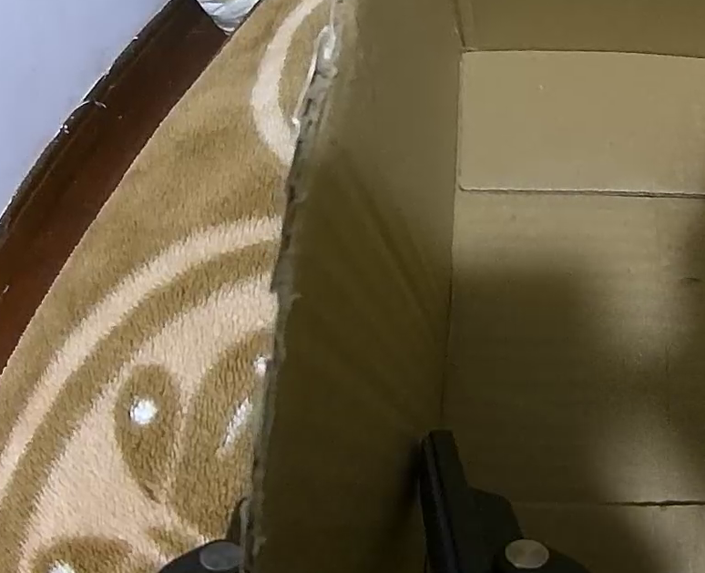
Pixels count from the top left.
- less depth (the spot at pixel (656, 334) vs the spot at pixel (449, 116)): The spot at pixel (656, 334).
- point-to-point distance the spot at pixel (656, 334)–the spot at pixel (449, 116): 9 centimeters.
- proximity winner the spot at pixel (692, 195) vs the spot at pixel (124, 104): The spot at pixel (692, 195).
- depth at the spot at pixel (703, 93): 18 centimeters.
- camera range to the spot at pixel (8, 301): 89 centimeters.
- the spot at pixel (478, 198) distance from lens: 18 centimeters.
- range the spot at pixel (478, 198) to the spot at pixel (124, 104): 101 centimeters.
